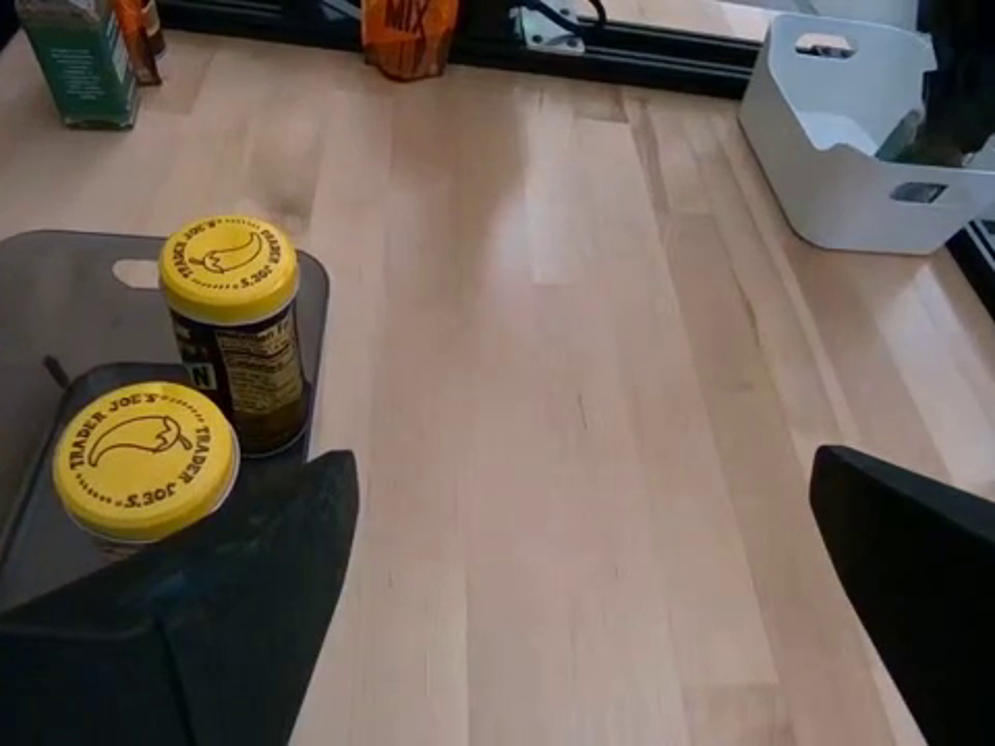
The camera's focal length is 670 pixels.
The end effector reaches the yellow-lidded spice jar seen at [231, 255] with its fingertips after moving 0.113 m left, 0.009 m up and 0.147 m forward.
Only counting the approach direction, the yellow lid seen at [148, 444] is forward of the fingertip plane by 0.079 m.
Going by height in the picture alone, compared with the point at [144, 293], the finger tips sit lower.
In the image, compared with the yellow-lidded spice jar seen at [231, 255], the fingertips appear lower.
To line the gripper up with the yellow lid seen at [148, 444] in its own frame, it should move 0.117 m left and 0.034 m down.
